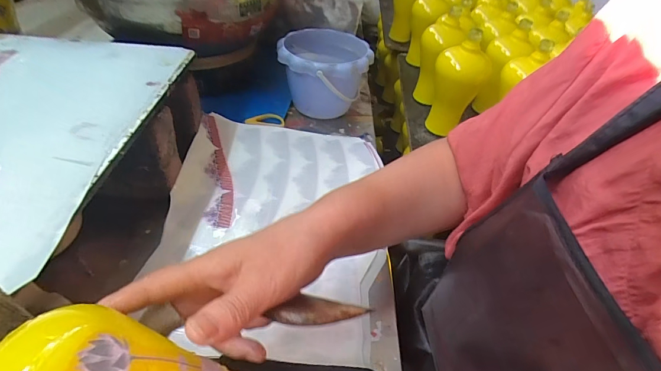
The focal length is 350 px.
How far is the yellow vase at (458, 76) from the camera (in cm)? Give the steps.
Edge pixels: (480, 47), (425, 125)
Physical size ~ 18.7 cm
Size in pixels = sqrt((480 - 425)**2 + (125 - 47)**2) = 95 px
Depth = focal length * physical size / size in pixels = 350 * 18.7 / 95 = 68.9 cm
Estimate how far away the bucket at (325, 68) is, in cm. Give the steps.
Edge pixels: (277, 57), (374, 57)
Physical size ~ 16.5 cm
Size in pixels = 374 - 277 = 97 px
Depth = focal length * physical size / size in pixels = 350 * 16.5 / 97 = 59.5 cm
